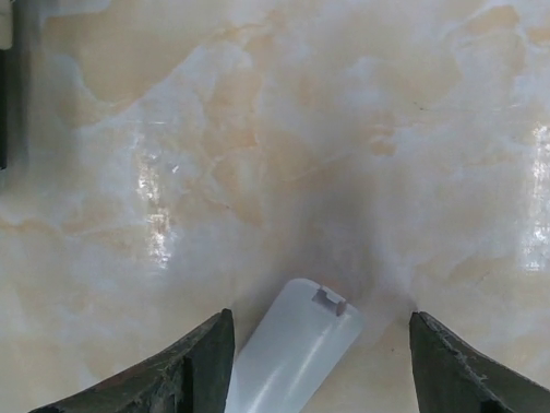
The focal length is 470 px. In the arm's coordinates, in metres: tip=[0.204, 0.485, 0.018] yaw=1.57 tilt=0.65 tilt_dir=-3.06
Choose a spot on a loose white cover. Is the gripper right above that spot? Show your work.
Loose white cover: pixel (291, 368)
Spot straight below the gripper: (321, 321)
Error right in the picture ≈ -0.010 m
Error up in the picture ≈ -0.016 m
Picture right, in the arm's axes = (cos(yaw), sin(yaw)) = (cos(1.57), sin(1.57)) = (0.001, 1.000)
Picture up, in the arm's axes = (-sin(yaw), cos(yaw)) = (-1.000, 0.001)
Move = error right · picture right + error up · picture up = -0.010 · (0.001, 1.000) + (-0.016) · (-1.000, 0.001) = (0.016, -0.010) m
Goal = tip + move = (0.204, 0.485) + (0.016, -0.010) = (0.220, 0.475) m
Distance to move = √(0.016² + (-0.010)²) = 0.019 m
Lined up (within 0.02 m)? 0.019 < 0.02, so yes
